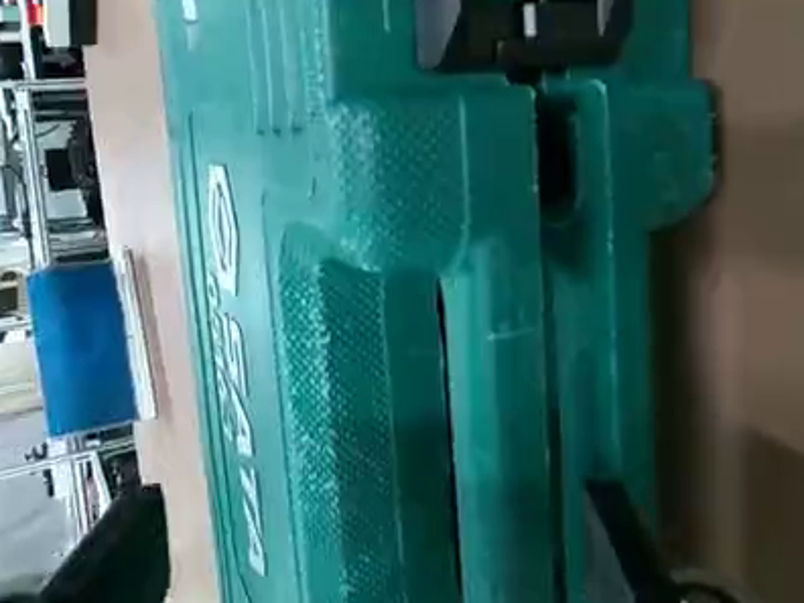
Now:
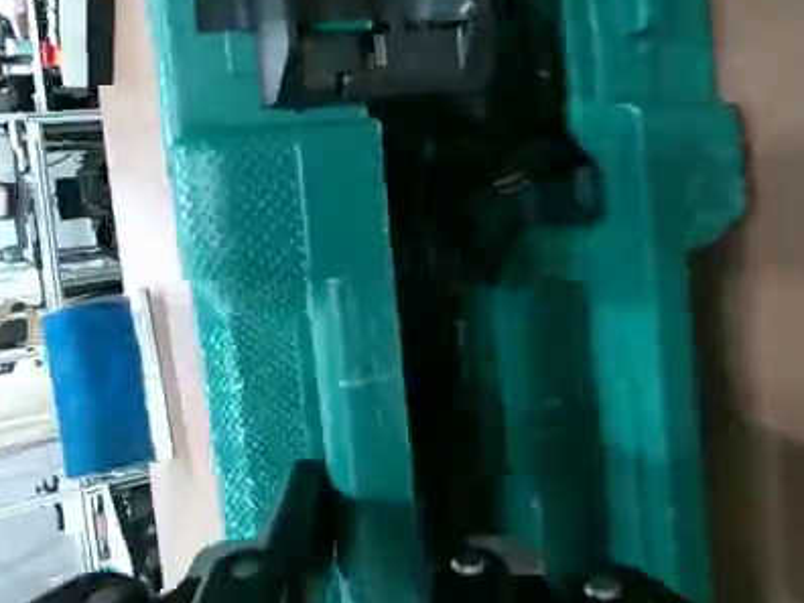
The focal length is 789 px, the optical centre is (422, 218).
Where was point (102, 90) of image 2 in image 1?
[86, 53]
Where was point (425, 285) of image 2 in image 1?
hidden
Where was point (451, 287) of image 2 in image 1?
hidden
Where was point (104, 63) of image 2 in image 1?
[85, 24]
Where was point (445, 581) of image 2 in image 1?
on the gripper
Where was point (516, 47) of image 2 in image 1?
out of view
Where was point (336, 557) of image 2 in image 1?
moved
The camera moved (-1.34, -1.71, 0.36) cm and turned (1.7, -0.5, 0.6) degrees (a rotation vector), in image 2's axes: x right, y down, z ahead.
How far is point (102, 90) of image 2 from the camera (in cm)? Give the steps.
Match in image 1: (86, 53)
Lens distortion: small
Without the rotation = (86, 53) rotated by (-1.7, 0.5, -0.6) degrees = (94, 81)
Parallax in y = 81 - 90 = -9 px, too small to triangulate
Estimated depth ~ 125.8 cm
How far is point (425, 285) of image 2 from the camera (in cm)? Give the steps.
Match in image 1: hidden, so can't triangulate
Estimated depth ~ 19.5 cm
